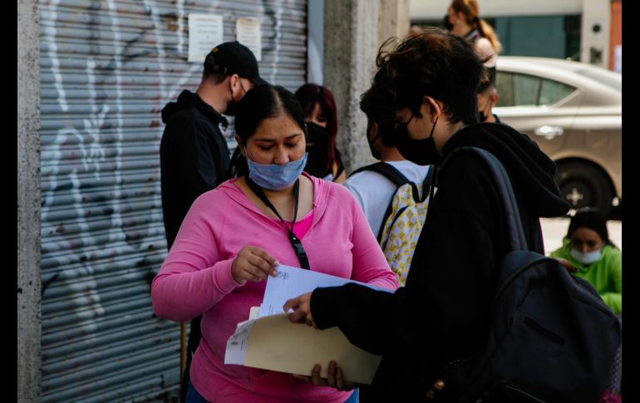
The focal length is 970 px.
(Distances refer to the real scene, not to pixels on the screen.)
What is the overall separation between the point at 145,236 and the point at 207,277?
2430mm

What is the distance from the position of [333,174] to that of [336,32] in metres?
1.51

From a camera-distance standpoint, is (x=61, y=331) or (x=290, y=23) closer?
(x=61, y=331)

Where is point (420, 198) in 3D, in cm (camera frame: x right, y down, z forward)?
(36, -1, 344)

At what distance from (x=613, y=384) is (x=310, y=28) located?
4.25m

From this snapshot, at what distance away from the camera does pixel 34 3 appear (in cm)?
416

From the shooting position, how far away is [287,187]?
2.82 m

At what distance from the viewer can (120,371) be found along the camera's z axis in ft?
15.8

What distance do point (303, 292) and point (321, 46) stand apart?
3840 millimetres

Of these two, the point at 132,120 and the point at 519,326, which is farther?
the point at 132,120

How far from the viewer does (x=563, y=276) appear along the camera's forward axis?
6.79 feet

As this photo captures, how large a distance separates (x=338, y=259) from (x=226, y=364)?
0.43m

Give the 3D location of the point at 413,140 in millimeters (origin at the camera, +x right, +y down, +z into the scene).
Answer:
(249, -163, 2566)

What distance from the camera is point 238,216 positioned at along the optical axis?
2.70m

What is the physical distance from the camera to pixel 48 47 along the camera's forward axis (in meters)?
4.34

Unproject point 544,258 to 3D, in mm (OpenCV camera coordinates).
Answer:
(487, 124, 2090)

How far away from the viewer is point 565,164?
10.8m

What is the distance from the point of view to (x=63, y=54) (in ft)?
14.5

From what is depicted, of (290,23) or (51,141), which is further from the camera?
(290,23)

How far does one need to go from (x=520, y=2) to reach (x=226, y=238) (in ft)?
68.0

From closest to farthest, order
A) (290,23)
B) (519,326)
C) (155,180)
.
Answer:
(519,326) < (155,180) < (290,23)

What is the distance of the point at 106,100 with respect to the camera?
466 centimetres

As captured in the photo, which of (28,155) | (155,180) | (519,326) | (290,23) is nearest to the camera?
(519,326)
